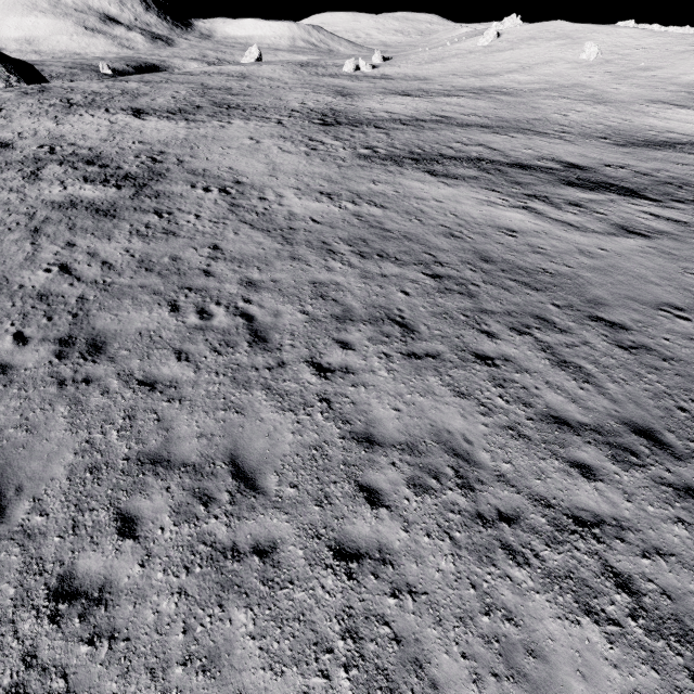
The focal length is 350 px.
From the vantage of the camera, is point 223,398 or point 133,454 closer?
point 133,454

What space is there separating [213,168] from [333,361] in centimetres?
1856

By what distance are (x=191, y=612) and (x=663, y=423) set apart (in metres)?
9.67

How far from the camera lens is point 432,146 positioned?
27281mm

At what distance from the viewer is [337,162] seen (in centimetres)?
2312

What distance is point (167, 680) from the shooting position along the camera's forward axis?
171 inches

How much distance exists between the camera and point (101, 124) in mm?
30609

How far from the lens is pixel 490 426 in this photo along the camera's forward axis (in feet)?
24.2

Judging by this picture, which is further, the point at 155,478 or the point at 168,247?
the point at 168,247

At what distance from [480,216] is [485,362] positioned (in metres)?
10.4

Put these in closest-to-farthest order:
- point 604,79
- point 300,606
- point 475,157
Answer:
point 300,606 → point 475,157 → point 604,79

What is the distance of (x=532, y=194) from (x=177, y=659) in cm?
2284

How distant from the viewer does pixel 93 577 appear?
5141 mm

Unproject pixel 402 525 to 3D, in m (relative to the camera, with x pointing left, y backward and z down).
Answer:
(-0.94, -5.81, 2.99)

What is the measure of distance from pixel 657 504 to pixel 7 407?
13.0m

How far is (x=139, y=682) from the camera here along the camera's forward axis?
170 inches

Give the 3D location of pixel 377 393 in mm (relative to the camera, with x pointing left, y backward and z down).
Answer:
(-711, -7988, 1061)

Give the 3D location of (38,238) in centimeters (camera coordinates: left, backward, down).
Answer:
(1200, -1350, -424)

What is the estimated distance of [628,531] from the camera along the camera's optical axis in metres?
5.83

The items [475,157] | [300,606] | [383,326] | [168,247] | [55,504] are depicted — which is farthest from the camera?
[475,157]

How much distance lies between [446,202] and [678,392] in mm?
13061

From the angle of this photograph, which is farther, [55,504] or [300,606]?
[55,504]

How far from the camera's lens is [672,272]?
41.8 ft
